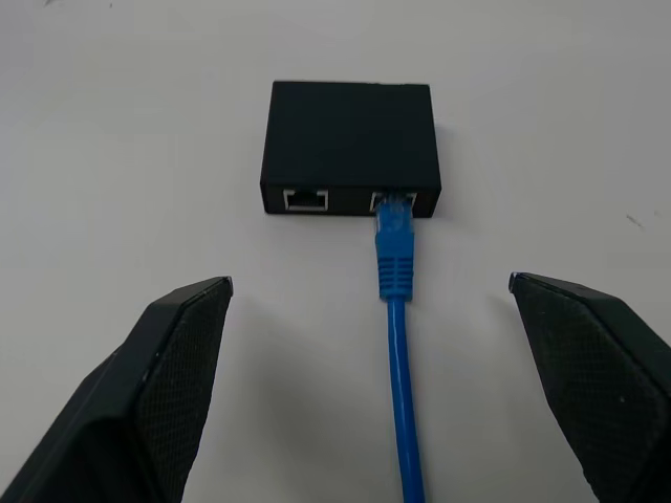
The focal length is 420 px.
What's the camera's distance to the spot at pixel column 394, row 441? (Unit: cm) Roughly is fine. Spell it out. eleven centimetres
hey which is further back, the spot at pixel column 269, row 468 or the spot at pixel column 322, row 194 the spot at pixel column 322, row 194
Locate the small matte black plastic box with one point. column 350, row 146
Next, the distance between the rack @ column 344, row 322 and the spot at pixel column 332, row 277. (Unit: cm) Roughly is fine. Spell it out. can't see any rack
